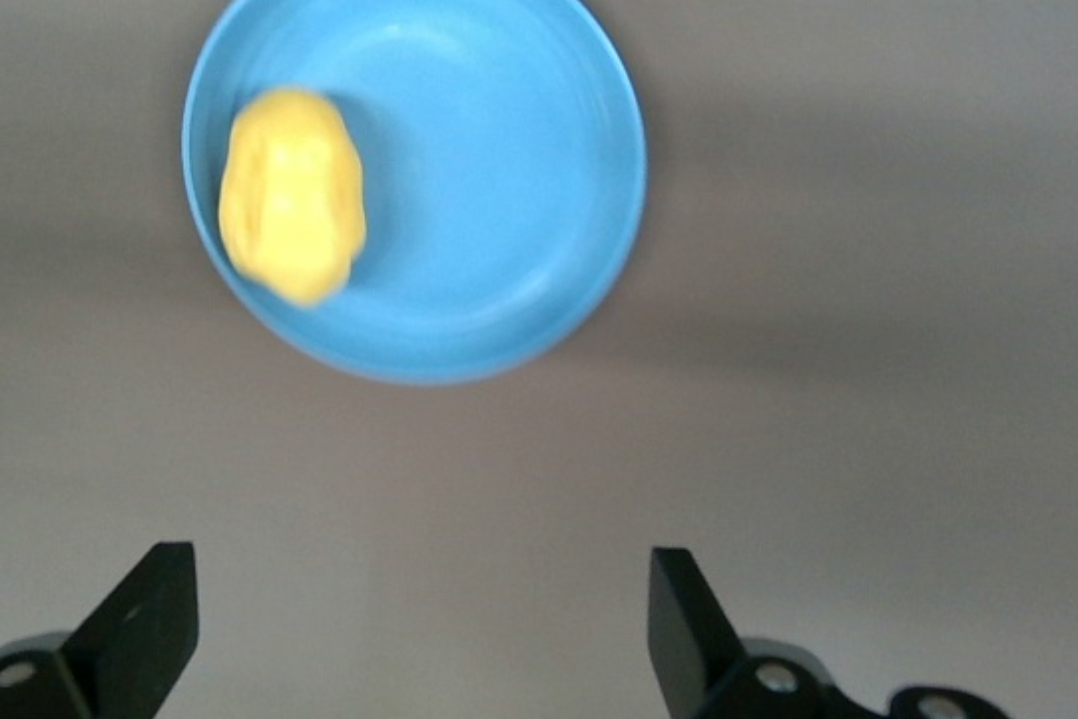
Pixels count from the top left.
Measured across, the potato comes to 2.3 inches.
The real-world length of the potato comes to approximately 3.5 inches.
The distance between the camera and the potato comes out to 11.9 inches.
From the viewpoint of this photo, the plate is 13.2 inches away.
